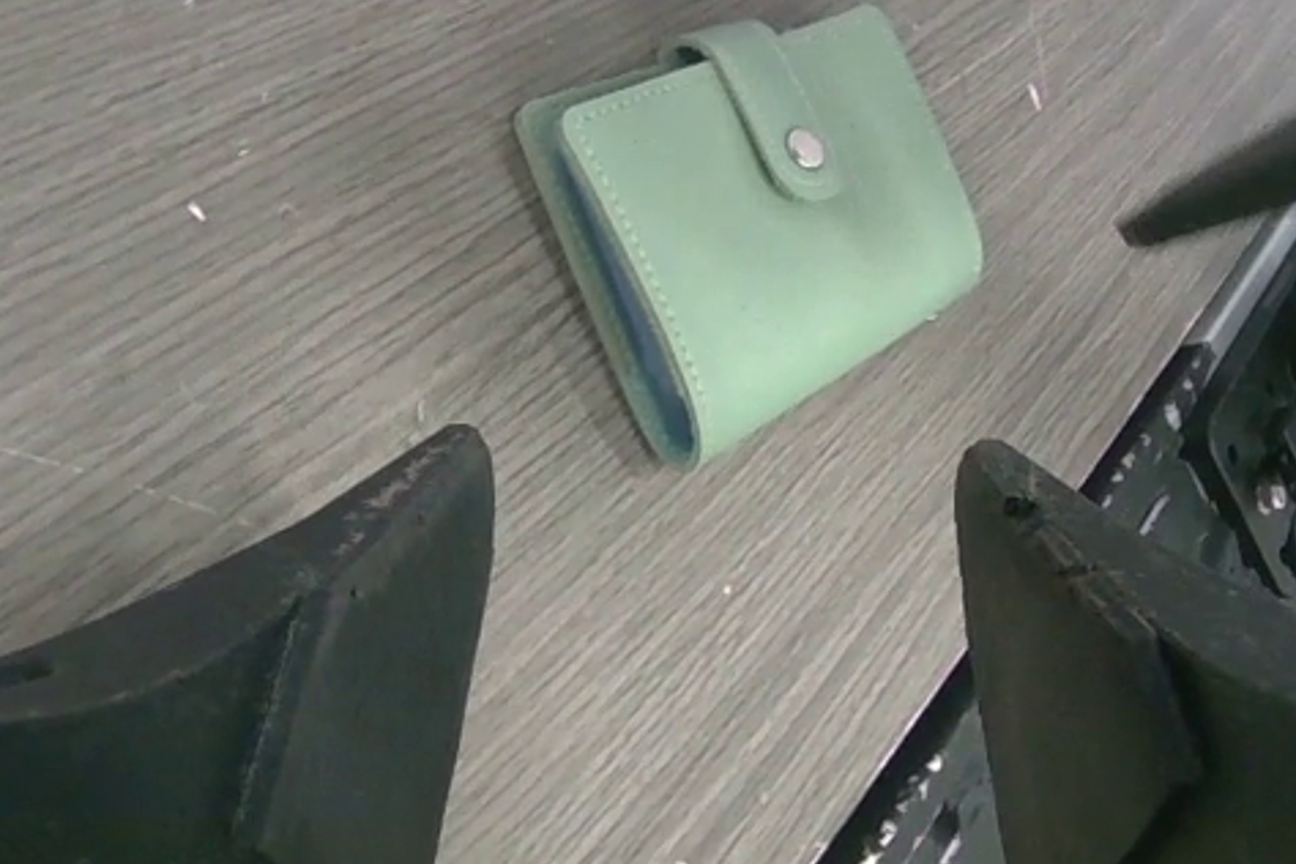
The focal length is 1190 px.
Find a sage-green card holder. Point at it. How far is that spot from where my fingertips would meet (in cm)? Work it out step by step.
Where the fingertips would meet: at (720, 464), depth ≈ 14.9 cm
Sage-green card holder: at (745, 176), depth ≈ 24.5 cm
Ahead = object depth − fingertip depth = 24.5 − 14.9 = 9.6 cm
Right of the fingertips ≈ 0.3 cm
Down from the fingertips ≈ -4.8 cm
Straight-line distance = √(ahead² + right² + down²) = √(9.6² + 0.3² + (-4.8)²) = 10.7 cm
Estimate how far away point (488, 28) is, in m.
0.235
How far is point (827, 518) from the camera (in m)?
0.267
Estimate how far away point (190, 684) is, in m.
0.071
